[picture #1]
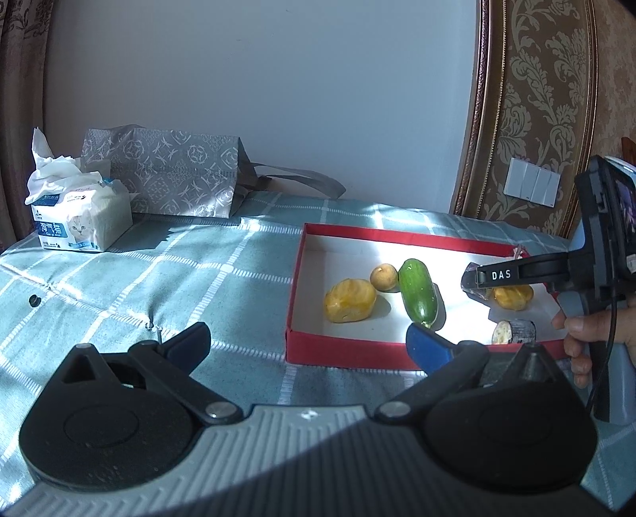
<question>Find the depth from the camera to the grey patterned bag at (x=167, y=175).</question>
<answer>394 mm</answer>
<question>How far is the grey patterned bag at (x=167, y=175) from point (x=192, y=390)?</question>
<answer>402 mm</answer>
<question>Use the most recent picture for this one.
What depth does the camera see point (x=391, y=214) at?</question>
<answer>495 mm</answer>
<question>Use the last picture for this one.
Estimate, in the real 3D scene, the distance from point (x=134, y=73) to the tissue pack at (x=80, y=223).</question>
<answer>571 mm</answer>
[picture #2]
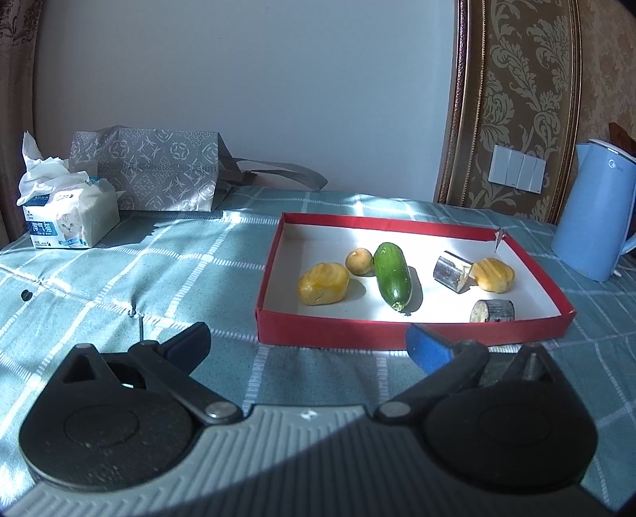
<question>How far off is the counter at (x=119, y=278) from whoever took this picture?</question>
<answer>267 mm</answer>
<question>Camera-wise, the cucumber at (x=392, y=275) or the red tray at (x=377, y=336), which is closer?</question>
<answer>The red tray</answer>
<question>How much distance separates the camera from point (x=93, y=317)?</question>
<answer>212 mm</answer>
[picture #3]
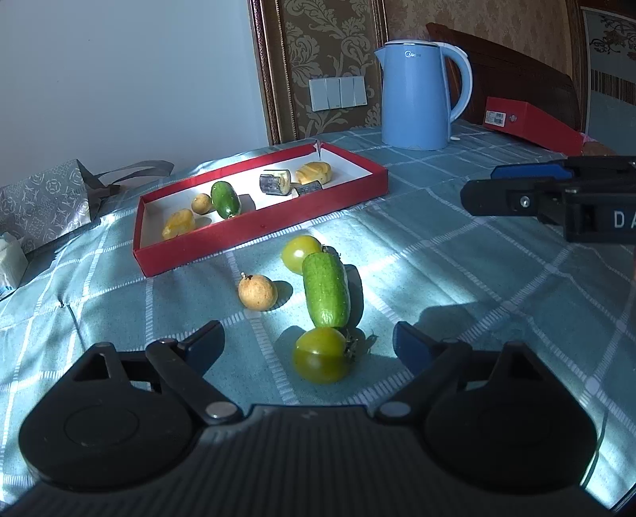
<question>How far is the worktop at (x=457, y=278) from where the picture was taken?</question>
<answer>230 mm</answer>
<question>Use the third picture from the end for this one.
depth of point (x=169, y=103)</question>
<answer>625 mm</answer>
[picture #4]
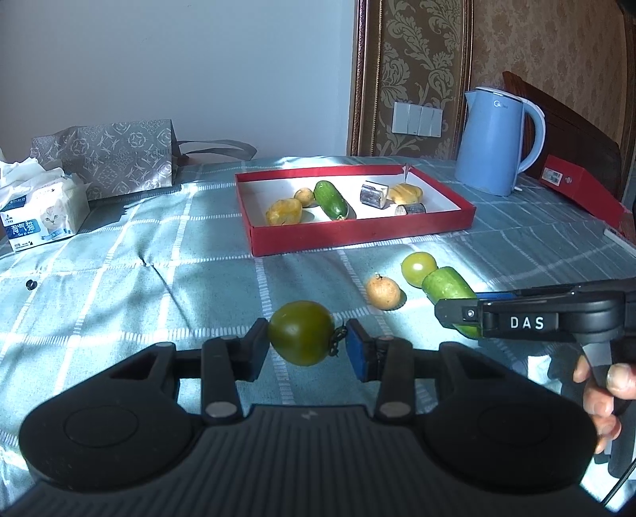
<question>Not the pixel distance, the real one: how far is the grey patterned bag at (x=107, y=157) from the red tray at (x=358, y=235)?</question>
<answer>425 mm</answer>
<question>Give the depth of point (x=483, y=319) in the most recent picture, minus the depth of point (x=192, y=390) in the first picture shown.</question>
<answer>84 mm</answer>
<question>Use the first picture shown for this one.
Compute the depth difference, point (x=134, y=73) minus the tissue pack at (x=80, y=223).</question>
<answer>304 mm</answer>
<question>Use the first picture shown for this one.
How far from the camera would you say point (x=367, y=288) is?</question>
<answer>251 mm</answer>
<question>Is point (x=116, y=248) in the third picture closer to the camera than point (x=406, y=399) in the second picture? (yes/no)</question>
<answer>No</answer>
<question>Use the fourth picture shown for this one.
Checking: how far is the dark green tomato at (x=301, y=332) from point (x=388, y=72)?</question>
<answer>762 mm</answer>
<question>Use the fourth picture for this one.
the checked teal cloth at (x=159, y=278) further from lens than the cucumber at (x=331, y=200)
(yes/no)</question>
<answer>No</answer>
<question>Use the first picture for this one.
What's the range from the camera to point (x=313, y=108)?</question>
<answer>612 mm</answer>
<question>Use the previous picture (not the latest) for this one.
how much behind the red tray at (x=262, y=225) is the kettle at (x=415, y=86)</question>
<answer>177 mm</answer>
